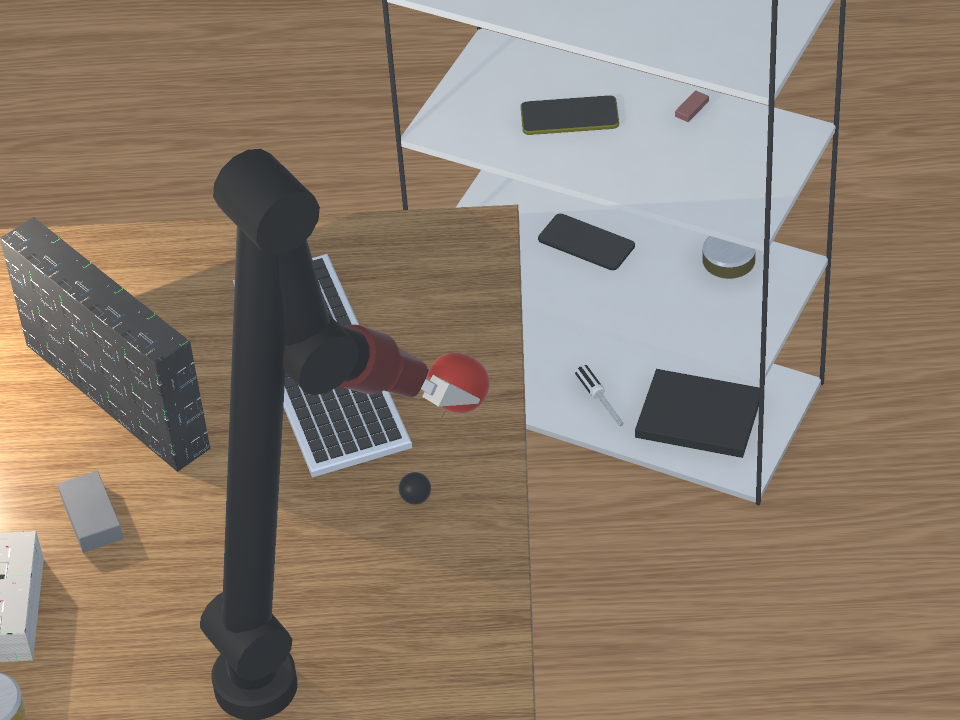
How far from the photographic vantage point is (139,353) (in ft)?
10.71

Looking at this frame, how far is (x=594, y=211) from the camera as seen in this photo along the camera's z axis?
178.07 inches

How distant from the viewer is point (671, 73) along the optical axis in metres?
3.88

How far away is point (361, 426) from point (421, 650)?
1.137ft

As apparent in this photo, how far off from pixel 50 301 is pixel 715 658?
1.36 m

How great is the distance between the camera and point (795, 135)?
4.20m

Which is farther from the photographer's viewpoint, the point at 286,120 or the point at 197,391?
the point at 286,120

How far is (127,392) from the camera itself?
336.5cm

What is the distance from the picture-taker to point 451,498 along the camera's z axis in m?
3.33

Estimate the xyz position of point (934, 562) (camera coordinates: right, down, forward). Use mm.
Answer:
(725, 323, 4364)

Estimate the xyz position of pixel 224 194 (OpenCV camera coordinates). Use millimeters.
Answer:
(-249, -161, 2665)

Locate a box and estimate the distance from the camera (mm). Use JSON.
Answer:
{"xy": [107, 343], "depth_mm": 3325}

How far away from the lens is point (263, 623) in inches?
119.66

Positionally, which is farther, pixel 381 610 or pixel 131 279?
pixel 131 279

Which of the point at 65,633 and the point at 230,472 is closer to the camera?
the point at 230,472

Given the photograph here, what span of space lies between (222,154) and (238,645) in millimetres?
2206

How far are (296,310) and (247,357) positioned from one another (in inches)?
2.98

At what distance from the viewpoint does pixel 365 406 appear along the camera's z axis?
11.228ft
